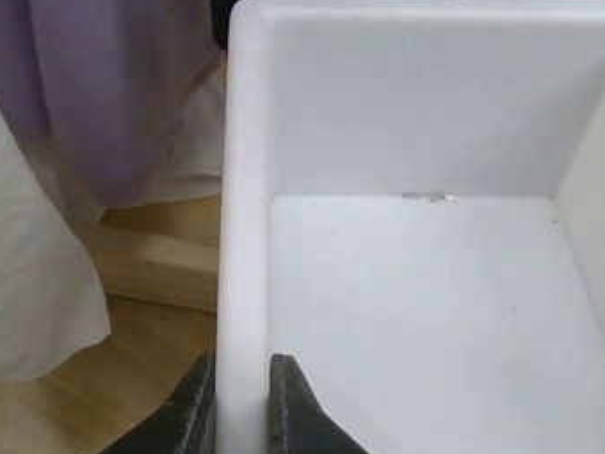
Q: How far is pixel (64, 405) from me, looking through this camera?
[A] 7.4 inches
[B] 14.2 inches
A: [B]
Q: Identify whichever of pixel (68, 410) and pixel (246, 308) lies farther from the camera.
[A] pixel (68, 410)
[B] pixel (246, 308)
A: [A]
Q: What is the distance between the camera and pixel (531, 346)?
[A] 7.5 inches
[B] 24.5 inches
[C] 44.1 inches
[D] 13.6 inches
A: [A]
Q: distance from camera to pixel (88, 369)?
[A] 9.3 inches
[B] 23.1 inches
[C] 36.5 inches
[D] 14.7 inches
A: [D]
Q: Give me the depth of pixel (134, 323).
[A] 7.9 inches
[B] 15.4 inches
A: [B]
Q: Can you tell how far pixel (68, 376) is from the camera?
[A] 29.0 inches
[B] 57.8 inches
[C] 7.3 inches
[D] 14.5 inches
A: [D]
